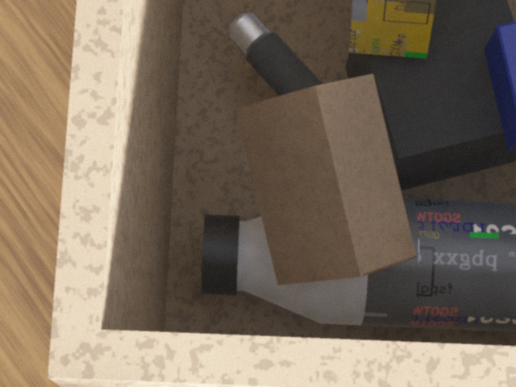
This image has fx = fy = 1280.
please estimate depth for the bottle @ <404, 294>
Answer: Approx. 0.460 metres
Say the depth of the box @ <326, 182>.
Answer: Approx. 0.411 metres
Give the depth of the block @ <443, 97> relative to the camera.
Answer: Approx. 0.465 metres
